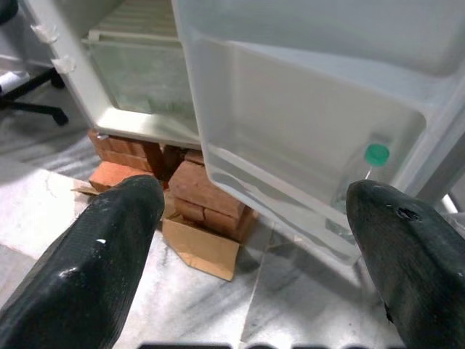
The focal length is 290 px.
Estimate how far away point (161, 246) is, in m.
0.898
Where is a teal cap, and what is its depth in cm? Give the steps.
Position in the image: (376, 154)
Opposite edges: (365, 154), (389, 154)
Size in pixels = 389 - 365 = 24 px
Real size ≈ 3.1 cm
Distance from the camera = focal length * real size / size in pixels = 290 * 3.1 / 24 = 37.5 cm
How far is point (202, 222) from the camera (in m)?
0.877
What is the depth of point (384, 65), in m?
0.321
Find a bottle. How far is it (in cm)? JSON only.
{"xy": [367, 166], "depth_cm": 42.8}
